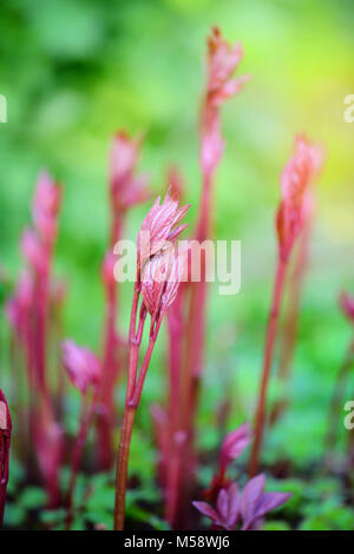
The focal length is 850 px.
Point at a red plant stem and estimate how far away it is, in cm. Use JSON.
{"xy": [109, 363], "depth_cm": 60.5}
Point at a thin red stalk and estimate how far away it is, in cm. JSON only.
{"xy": [126, 419], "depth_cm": 43.9}
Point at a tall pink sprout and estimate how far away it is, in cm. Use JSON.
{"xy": [287, 239], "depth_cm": 48.5}
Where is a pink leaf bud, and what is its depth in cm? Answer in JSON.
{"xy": [296, 193], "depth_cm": 48.2}
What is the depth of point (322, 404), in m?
0.77
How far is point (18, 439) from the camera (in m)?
0.66
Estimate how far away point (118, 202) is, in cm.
58.3
